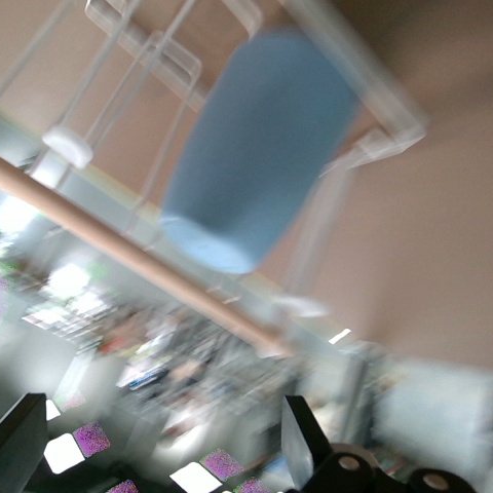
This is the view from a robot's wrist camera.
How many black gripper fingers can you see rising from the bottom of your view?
I can see two black gripper fingers.
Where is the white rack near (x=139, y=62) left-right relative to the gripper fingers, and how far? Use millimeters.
34 millimeters left, approximately.
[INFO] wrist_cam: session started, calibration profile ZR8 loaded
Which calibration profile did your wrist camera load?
My wrist camera loaded calibration profile ZR8.
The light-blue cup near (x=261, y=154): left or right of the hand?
Right, judging by the image.
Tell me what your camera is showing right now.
The view is tilted and blurred, with a light-blue cup by a white rack against a brownish surface. A long tan bar runs diagonally across the view, and behind it is a cluttered, blurry background. Parts of my black gripper, with white and speckled purple patches nearby, show along the bottom.
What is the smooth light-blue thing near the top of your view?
A light-blue cup.
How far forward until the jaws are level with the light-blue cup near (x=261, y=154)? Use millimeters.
Approximately 51 millimeters.
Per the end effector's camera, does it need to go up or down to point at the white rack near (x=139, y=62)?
Up from the camera's view.
